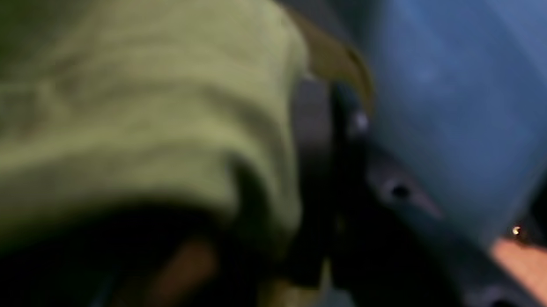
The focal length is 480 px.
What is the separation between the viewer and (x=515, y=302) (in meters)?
0.063

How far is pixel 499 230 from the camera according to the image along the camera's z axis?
0.244m

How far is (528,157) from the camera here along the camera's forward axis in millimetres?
261

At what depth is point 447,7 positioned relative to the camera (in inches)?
10.86

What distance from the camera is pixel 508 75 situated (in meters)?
0.274

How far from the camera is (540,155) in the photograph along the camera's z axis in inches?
10.39

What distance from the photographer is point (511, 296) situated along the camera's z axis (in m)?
0.064

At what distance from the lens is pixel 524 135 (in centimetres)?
26.4

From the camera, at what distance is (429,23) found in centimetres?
26.9
